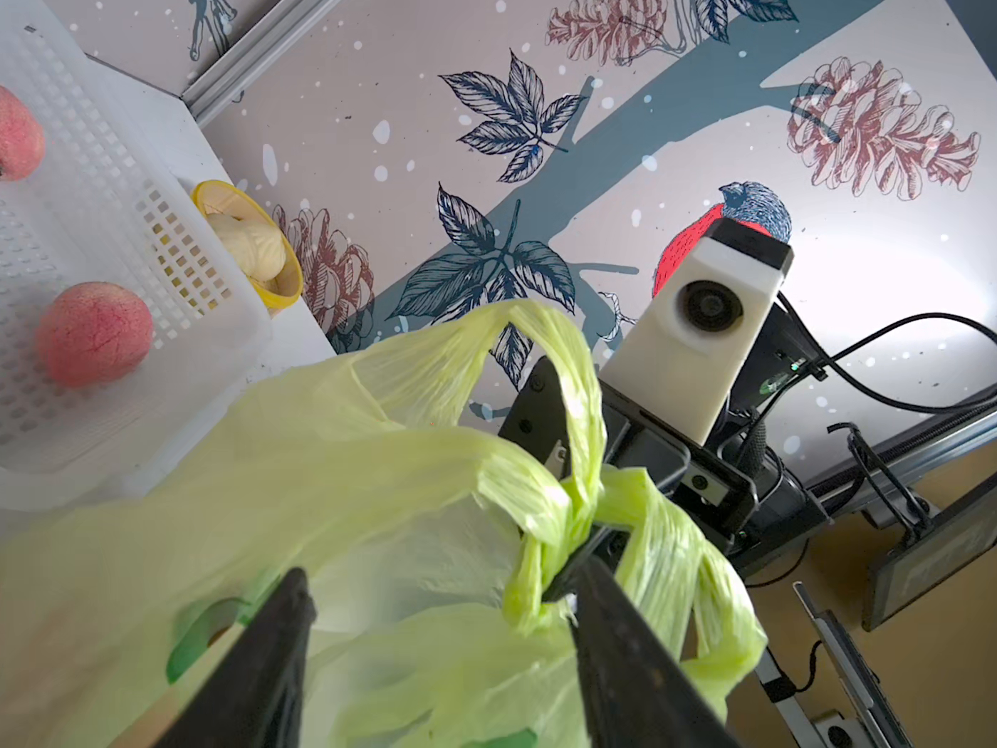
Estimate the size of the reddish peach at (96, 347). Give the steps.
True size ≈ 6.5 cm
Edge pixels: (84, 283), (103, 382)
Size in pixels = √((103 - 84)² + (382 - 283)²) = 101 px
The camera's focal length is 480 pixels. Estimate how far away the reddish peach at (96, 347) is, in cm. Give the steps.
Distance = focal length · true size / size in pixels = 480 · 6.5 / 101 = 30.9 cm
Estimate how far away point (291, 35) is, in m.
0.786
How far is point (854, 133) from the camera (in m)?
0.653
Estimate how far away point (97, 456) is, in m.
0.230
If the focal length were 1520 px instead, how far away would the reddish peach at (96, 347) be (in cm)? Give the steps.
Distance = focal length · true size / size in pixels = 1520 · 6.5 / 101 = 97.8 cm
